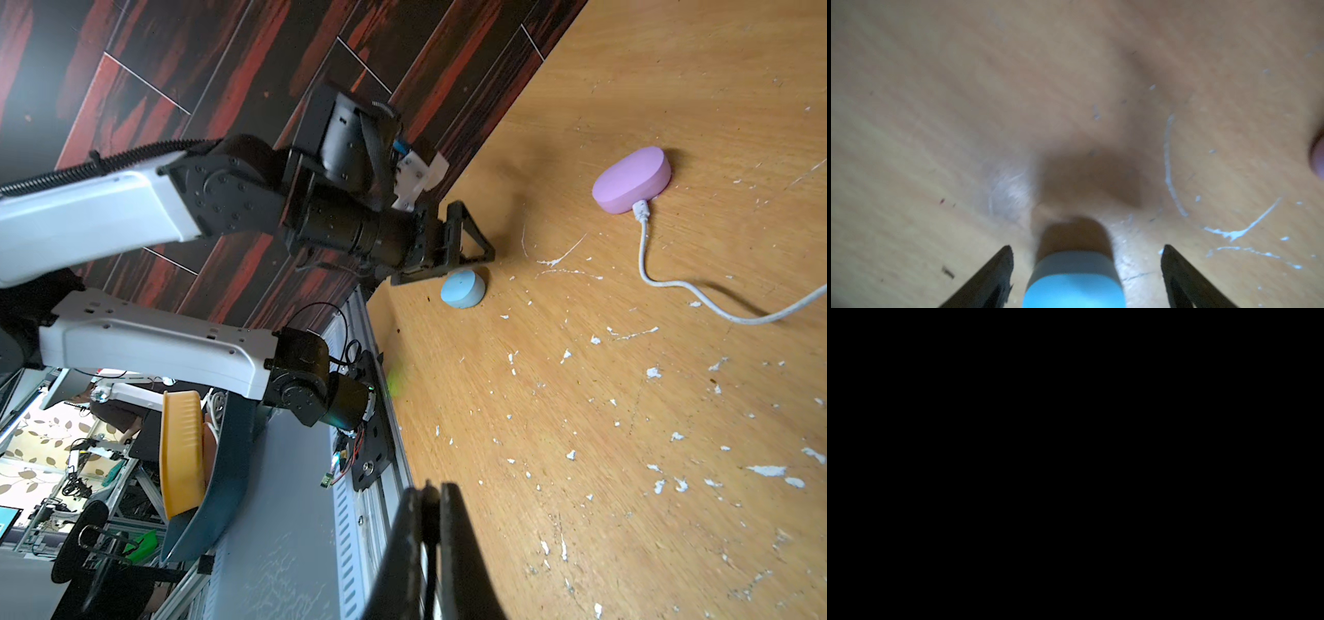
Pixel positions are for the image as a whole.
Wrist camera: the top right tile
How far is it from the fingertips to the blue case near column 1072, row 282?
1.5 cm.
